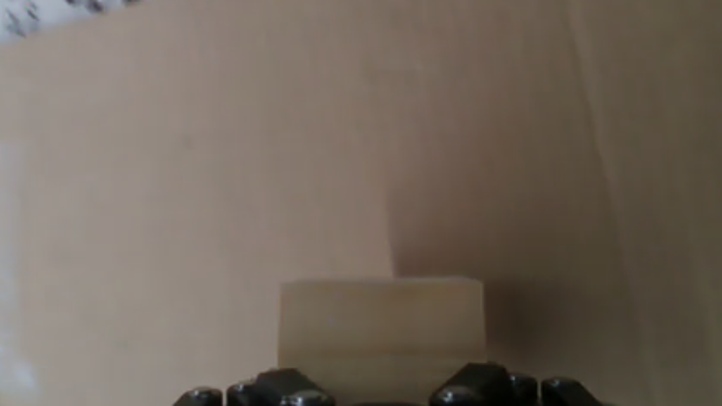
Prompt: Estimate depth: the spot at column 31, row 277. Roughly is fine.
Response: 321 mm

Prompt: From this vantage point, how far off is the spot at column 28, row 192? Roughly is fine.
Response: 323 mm

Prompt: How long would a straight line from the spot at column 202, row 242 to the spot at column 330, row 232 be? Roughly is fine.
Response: 52 mm

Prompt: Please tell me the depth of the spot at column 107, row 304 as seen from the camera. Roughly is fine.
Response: 318 mm

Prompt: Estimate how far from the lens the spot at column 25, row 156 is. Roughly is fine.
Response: 324 mm

